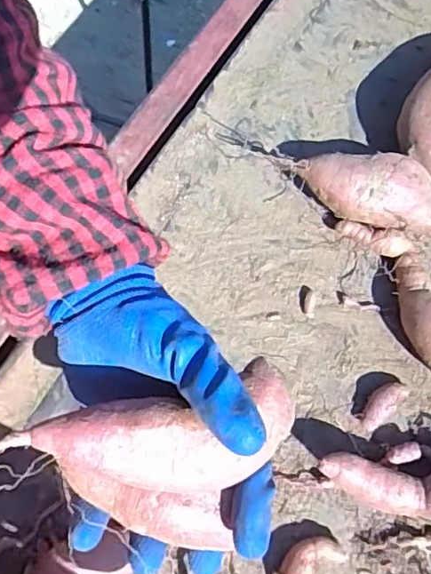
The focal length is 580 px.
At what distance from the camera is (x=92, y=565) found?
15.22 inches

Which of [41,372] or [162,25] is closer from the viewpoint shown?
[41,372]

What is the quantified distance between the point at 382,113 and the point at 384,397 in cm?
27.3

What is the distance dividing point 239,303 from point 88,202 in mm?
219

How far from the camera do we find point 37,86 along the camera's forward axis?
0.30 meters

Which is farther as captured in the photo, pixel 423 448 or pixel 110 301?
pixel 423 448

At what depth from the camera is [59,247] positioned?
291 mm

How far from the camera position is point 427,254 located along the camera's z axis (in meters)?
0.49

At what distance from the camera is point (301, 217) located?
1.669 feet

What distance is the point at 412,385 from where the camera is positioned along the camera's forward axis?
0.46 m

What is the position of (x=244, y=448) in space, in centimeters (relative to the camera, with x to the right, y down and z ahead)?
(1.2, 6.6, 24.1)

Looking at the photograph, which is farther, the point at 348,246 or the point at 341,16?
the point at 341,16

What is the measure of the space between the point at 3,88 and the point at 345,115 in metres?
0.35

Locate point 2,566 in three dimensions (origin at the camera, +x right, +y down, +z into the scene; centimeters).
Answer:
(-14.7, 19.3, 41.2)

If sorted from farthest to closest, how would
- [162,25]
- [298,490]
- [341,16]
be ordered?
[162,25], [341,16], [298,490]

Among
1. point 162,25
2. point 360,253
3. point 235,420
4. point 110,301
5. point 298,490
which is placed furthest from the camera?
point 162,25

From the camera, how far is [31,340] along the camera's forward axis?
18.60 inches

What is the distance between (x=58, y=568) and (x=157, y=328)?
0.685 ft

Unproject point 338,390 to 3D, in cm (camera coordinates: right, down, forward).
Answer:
(9.8, 8.2, 46.2)

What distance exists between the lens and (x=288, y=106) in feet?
1.78

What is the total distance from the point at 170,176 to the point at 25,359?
0.20m

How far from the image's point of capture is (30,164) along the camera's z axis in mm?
285

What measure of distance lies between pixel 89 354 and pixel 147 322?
0.05 metres
